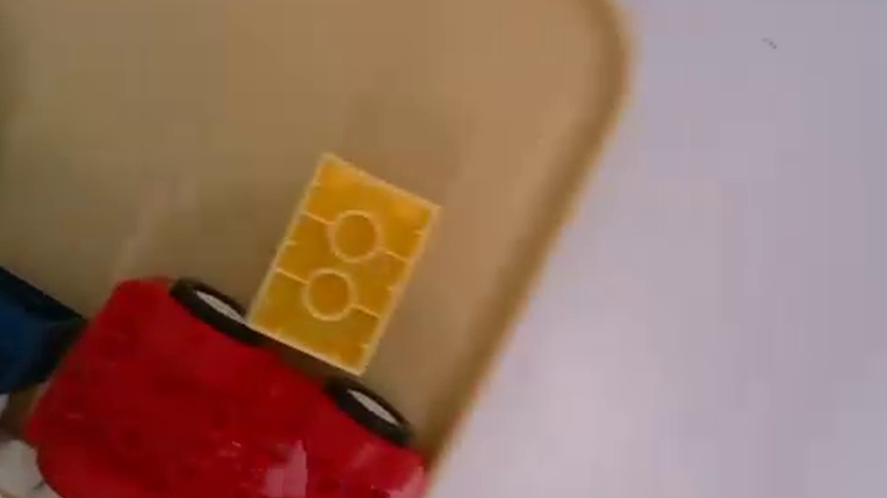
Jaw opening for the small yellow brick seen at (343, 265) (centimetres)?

It measures about 3.2 cm.

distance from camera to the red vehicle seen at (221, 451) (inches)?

The camera is 7.0 in from the red vehicle seen at (221, 451).

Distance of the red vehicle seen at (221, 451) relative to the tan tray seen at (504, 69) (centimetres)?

Roughly 12.9 cm in a straight line.

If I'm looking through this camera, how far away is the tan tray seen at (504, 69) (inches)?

Roughly 7.8 in.

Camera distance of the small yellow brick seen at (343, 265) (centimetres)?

About 18.1 cm.

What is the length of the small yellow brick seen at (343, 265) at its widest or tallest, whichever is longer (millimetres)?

My estimate is 47 mm.

